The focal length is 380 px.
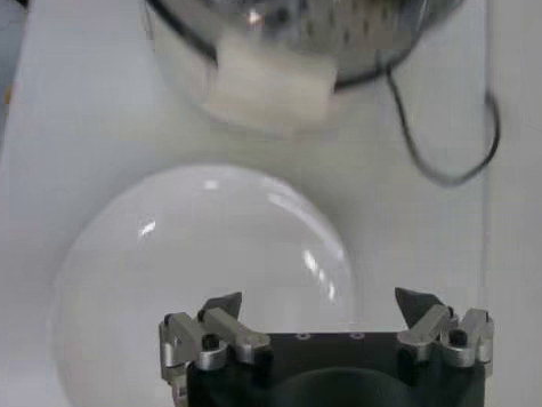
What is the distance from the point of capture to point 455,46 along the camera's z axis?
530 mm

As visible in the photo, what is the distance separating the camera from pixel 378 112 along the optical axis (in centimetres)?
49.3

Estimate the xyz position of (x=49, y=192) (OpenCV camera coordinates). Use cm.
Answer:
(-22.8, -1.1, 40.8)

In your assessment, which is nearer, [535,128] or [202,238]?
[202,238]

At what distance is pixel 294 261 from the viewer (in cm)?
43.9

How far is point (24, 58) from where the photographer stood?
16.64 inches

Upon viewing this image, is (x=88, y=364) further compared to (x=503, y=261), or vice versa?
(x=503, y=261)

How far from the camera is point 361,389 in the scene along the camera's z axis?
126mm

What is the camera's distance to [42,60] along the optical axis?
16.75 inches

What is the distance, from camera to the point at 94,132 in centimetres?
42.5

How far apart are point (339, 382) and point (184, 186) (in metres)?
0.316

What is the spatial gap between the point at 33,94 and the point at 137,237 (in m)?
0.187

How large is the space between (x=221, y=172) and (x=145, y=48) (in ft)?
0.563

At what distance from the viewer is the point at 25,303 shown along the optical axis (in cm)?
39.0

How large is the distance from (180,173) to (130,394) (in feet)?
0.764

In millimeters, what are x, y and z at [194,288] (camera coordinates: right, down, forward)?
(-82, 93, 417)

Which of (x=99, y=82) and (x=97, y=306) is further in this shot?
(x=99, y=82)

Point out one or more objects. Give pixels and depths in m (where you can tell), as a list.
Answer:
- black cord (451, 181)
- plate (200, 257): 0.422 m
